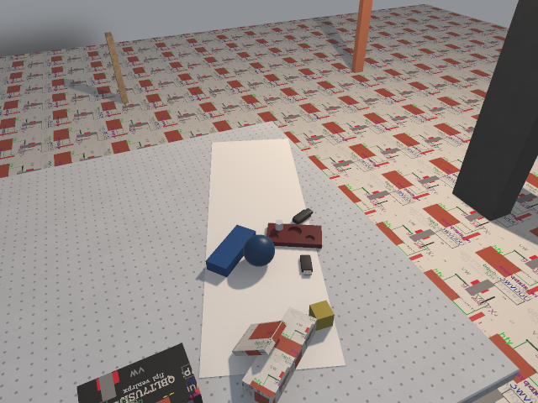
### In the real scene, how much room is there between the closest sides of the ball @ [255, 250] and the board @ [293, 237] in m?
0.02 meters

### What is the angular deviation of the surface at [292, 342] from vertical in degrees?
90°

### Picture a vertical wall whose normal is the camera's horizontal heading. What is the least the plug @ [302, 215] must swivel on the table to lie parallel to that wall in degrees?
45°

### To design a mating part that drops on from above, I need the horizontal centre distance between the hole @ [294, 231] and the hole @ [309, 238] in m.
0.03 meters

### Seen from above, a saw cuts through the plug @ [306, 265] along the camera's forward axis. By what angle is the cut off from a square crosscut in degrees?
88°

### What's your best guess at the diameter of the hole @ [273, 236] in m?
0.02 meters

